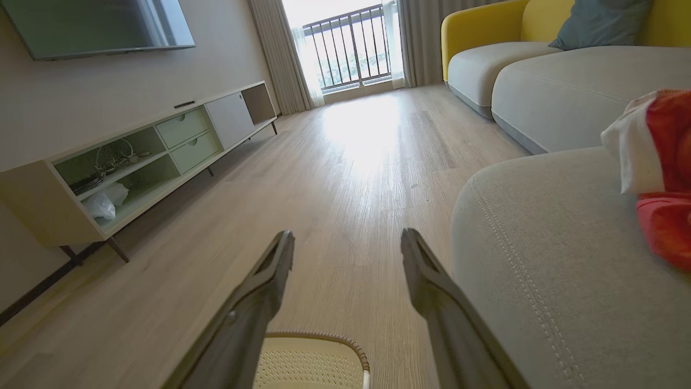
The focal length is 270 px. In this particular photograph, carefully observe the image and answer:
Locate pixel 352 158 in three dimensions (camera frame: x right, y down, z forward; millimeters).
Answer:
(48, -208, 1581)

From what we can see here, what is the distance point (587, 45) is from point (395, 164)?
1.028m

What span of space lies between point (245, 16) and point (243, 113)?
1.710 meters

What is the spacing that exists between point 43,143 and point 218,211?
0.824m

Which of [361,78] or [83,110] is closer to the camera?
[83,110]

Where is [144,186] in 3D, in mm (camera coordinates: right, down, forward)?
(-1048, -41, 1386)

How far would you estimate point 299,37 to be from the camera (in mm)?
3148

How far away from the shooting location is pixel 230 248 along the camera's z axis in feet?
3.424

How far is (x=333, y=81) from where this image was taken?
3.502 metres

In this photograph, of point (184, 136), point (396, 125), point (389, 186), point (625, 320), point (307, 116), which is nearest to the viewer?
point (625, 320)

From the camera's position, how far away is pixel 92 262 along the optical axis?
1209mm

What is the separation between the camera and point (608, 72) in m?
0.777

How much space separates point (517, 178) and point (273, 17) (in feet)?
11.364

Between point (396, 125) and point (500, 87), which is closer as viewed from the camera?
point (500, 87)

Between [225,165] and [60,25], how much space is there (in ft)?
3.786

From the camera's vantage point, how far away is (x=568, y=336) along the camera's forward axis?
0.211 metres

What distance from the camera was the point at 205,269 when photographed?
96.5cm

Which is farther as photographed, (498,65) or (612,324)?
(498,65)

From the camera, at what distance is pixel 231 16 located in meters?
2.717

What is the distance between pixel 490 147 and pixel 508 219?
3.570 feet

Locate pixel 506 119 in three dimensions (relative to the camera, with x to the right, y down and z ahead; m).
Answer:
(0.759, -0.351, 1.245)

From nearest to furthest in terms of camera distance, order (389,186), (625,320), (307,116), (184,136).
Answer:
(625,320), (389,186), (184,136), (307,116)

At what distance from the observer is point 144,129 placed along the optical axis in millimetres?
1290
